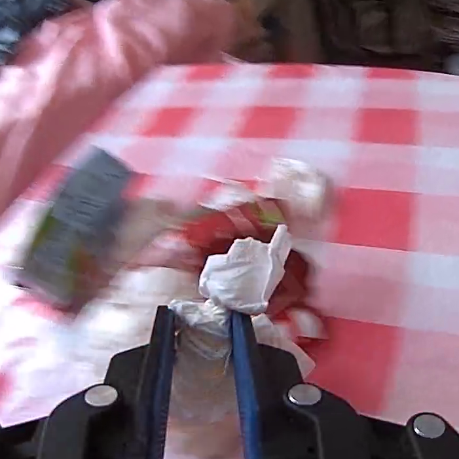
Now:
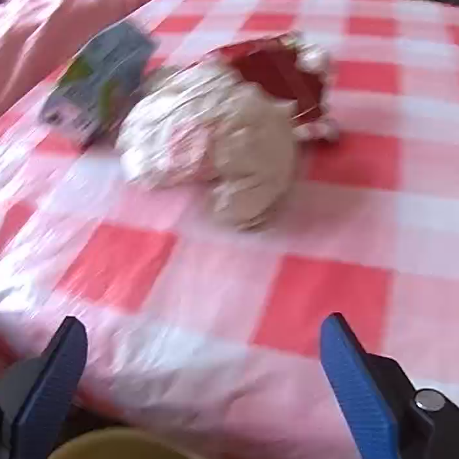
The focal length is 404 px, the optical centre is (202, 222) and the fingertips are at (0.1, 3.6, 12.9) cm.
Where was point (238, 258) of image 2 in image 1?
out of view
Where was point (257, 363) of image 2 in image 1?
out of view
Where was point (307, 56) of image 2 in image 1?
[304, 189]
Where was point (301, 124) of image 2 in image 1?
[278, 322]
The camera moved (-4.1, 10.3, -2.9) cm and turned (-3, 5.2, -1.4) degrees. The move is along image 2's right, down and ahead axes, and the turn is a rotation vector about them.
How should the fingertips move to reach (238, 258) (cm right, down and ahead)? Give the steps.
Match in image 1: out of view, so can't triangulate
Depth by eye: about 20.0 cm
Right of the camera = (x - centre x) * depth / focal length = (238 - 202) * 20.0 / 404 = 1.8 cm
Down from the camera = (y - centre y) * depth / focal length = (258 - 222) * 20.0 / 404 = 1.8 cm
From the fingertips = (right, down, depth) - fingertips = (1.8, 1.8, 20.0) - (0.1, 3.6, 12.9) = (1.7, -1.8, 7.1) cm
Would closing now pinch that exact spot? no
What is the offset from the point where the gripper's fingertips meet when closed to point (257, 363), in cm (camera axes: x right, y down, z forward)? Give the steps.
Match in image 1: out of view, so can't triangulate
Depth by eye: about 15.9 cm
Right of the camera: about 2.3 cm
Down from the camera: about 5.9 cm
From the fingertips = (right, down, depth) - fingertips = (2.3, 5.9, 15.9) - (0.1, 3.6, 12.9) = (2.2, 2.3, 3.0) cm
Would closing now pinch that exact spot? no
